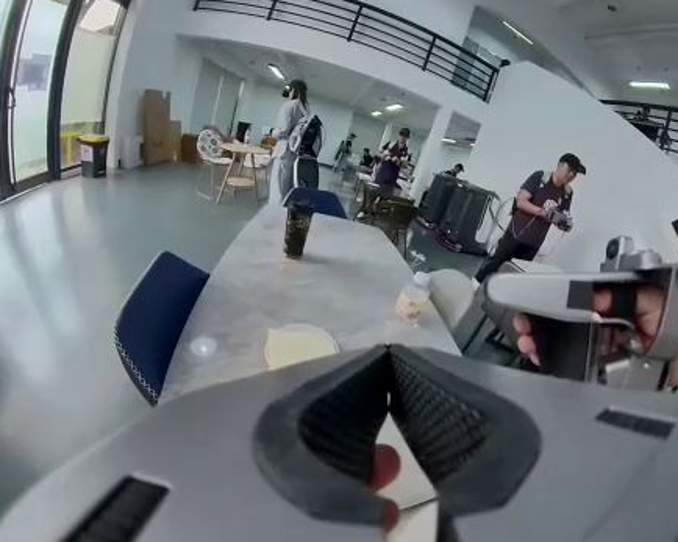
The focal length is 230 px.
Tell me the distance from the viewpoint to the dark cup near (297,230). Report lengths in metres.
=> 0.7 m.
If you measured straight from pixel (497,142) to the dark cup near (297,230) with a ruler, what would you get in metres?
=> 3.9 m.
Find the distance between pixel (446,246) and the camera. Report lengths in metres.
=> 3.1 m.
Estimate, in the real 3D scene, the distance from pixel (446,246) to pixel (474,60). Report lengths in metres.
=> 3.7 m.
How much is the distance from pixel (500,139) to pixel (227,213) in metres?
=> 4.2 m.
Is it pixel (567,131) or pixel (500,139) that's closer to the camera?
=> Pixel (567,131).
